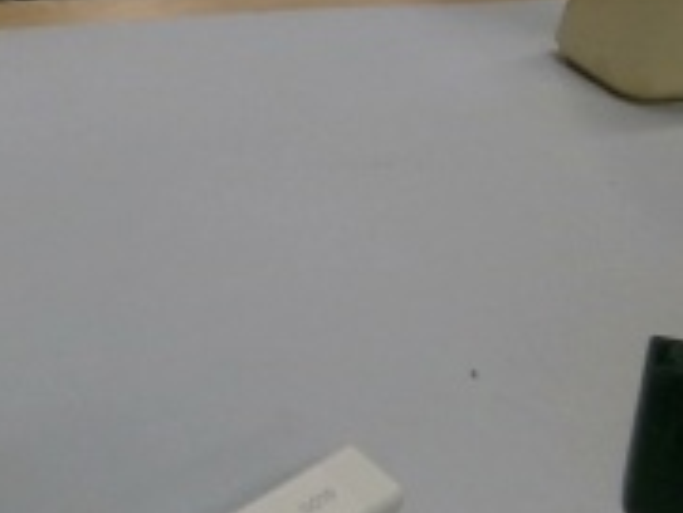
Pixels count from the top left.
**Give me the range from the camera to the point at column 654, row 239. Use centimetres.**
36.4 centimetres

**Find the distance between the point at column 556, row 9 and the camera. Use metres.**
0.607 metres

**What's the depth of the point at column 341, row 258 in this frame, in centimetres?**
30.6 centimetres

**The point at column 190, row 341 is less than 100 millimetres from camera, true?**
no

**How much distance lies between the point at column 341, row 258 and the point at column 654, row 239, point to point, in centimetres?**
13.9 centimetres

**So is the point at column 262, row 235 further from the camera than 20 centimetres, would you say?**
yes

